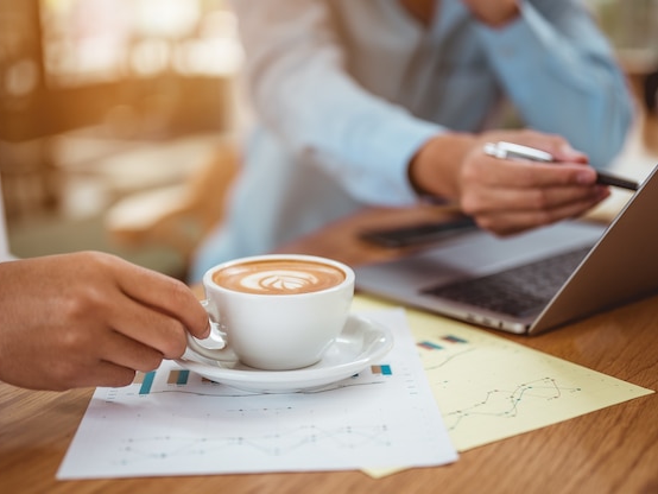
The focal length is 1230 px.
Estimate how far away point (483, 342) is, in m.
0.903
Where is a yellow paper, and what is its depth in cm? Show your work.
Location: (499, 380)
Edge pixels: (354, 309), (651, 392)
Size in pixels = √((651 − 354)² + (392 − 309)²) = 308 px
Physical size ≈ 20.5 cm
Depth = focal length × physical size ÷ size in pixels = 1230 × 20.5 ÷ 308 = 81.9 cm
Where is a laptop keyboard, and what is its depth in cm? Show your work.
Location: (513, 285)
Edge pixels: (422, 292), (588, 251)
Size in pixels = √((588 − 422)² + (292 − 251)²) = 171 px
Physical size ≈ 14.1 cm
Depth = focal length × physical size ÷ size in pixels = 1230 × 14.1 ÷ 171 = 101.4 cm
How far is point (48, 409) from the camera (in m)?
0.777
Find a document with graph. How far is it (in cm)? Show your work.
Location: (264, 423)
Edge pixels: (71, 444), (435, 409)
Size in pixels = √((435 − 71)² + (444 − 409)²) = 366 px
Physical size ≈ 22.1 cm
Depth = focal length × physical size ÷ size in pixels = 1230 × 22.1 ÷ 366 = 74.3 cm
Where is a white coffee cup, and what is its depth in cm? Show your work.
Location: (276, 309)
Edge pixels: (188, 336), (353, 292)
Size in pixels = √((353 − 188)² + (336 − 292)²) = 171 px
Physical size ≈ 10.9 cm
Depth = focal length × physical size ÷ size in pixels = 1230 × 10.9 ÷ 171 = 78.4 cm
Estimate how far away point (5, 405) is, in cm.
78.3
